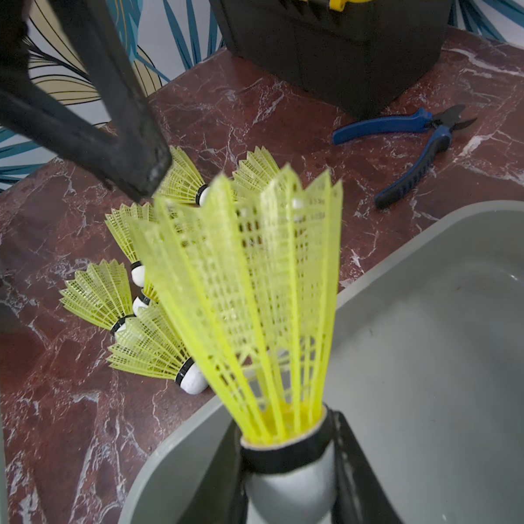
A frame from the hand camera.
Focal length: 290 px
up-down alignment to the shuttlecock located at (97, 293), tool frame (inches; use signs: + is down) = +2.5
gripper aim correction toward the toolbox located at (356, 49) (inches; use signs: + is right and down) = (+2.6, -5.2)
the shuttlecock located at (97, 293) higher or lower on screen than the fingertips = higher
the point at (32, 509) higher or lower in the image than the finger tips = lower
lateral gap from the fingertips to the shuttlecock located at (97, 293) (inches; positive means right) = -7.1
